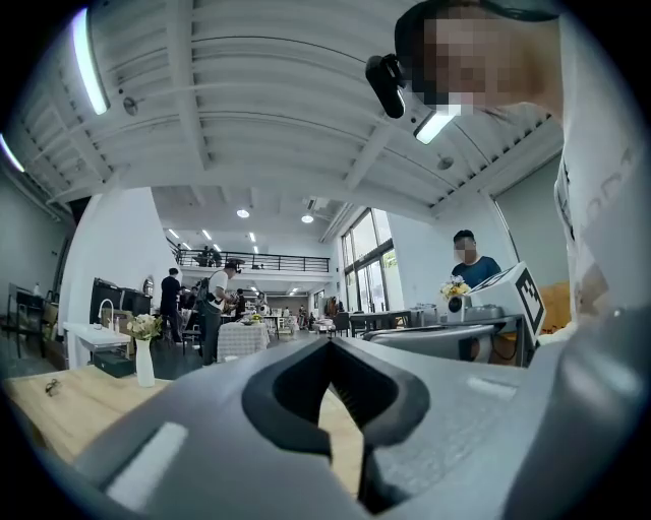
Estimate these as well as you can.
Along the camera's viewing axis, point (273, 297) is 6.6 m out.
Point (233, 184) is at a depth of 1.6 m.
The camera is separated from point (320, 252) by 7.0 m.
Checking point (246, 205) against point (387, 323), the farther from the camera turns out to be point (246, 205).
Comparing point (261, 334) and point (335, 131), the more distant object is point (261, 334).
